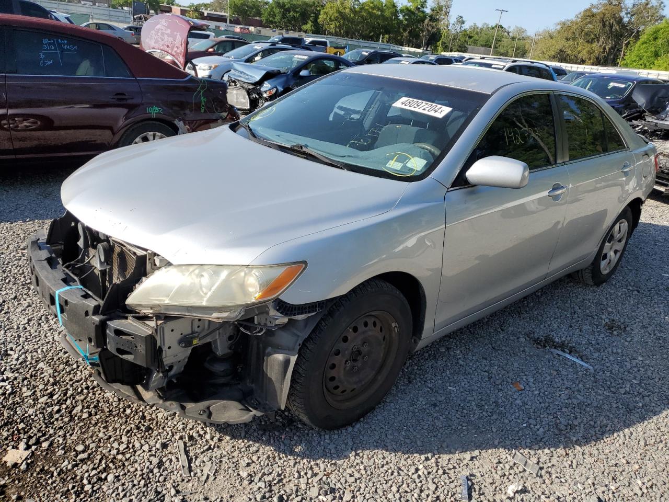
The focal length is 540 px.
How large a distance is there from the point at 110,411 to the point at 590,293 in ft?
12.7

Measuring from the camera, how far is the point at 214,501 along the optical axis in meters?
2.25

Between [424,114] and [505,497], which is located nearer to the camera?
[505,497]

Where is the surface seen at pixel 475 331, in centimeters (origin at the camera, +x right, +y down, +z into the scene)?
(100, 57, 378)

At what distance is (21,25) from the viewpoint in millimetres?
5289

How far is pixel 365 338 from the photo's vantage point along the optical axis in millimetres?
2586

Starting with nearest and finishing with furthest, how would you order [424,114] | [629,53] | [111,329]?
[111,329]
[424,114]
[629,53]

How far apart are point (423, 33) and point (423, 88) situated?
82217 millimetres

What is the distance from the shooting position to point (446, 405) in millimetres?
2982

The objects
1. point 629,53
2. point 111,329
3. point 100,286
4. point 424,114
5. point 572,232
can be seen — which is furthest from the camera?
point 629,53

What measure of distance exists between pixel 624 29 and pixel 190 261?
70639mm

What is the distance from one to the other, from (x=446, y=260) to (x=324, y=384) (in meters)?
0.90

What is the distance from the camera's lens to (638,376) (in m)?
3.47

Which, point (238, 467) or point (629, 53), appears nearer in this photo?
point (238, 467)

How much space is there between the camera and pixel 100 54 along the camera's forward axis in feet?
18.7

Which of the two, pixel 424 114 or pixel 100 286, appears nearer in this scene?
pixel 100 286

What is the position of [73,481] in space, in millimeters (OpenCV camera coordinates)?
(-1102, 974, 2258)

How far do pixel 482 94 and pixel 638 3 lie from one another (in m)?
70.0

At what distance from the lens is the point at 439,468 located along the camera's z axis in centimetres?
255

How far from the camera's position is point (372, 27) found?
7131cm

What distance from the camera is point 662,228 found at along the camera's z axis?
6.59 meters

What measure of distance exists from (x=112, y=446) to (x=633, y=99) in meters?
10.7

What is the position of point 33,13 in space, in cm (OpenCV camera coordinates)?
(-746, -588, 1325)
